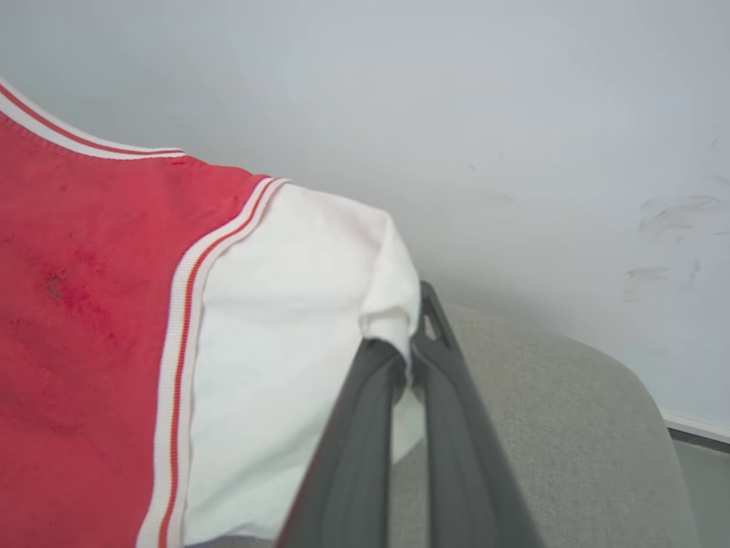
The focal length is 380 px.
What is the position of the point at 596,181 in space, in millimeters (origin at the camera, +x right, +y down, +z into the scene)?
(257, -103, 384)

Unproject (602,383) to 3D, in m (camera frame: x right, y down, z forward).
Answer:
(0.245, 0.114, 0.357)

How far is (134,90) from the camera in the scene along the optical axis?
0.479 metres

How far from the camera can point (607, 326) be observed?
1.696ft

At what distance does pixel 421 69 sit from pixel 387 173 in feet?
0.415

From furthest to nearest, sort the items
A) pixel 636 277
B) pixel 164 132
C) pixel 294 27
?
pixel 164 132, pixel 636 277, pixel 294 27

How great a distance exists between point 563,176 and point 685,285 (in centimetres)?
23.5

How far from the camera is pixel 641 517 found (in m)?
0.268

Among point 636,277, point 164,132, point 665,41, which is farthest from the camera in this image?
point 164,132

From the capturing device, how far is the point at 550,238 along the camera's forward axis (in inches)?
17.69

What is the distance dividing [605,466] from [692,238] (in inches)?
11.49

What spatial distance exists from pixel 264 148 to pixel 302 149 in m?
0.052

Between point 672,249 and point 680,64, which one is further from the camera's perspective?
point 672,249

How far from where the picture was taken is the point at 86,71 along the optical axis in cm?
48.1

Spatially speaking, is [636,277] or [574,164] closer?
[574,164]

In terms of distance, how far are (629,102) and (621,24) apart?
70 mm

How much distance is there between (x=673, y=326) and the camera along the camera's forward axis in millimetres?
483

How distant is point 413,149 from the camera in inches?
16.72

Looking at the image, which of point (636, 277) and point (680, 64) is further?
point (636, 277)

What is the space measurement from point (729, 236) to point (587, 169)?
0.193 m

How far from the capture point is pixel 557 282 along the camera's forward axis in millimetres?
493

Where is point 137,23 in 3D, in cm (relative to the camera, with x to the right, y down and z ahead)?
(-25.1, -27.6, 41.9)

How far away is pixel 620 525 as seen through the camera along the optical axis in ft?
0.860
